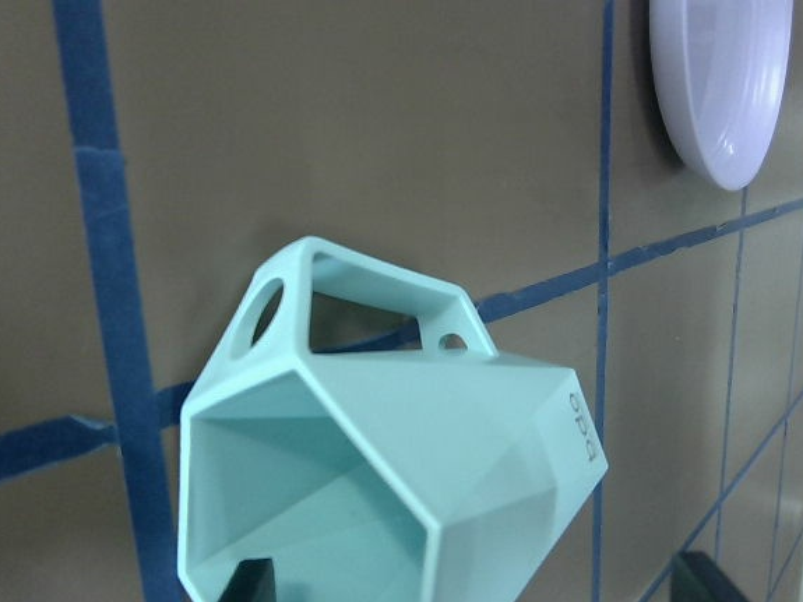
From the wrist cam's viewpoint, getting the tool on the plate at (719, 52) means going up.
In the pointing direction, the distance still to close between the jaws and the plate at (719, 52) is 27.2 cm.
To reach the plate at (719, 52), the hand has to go right.
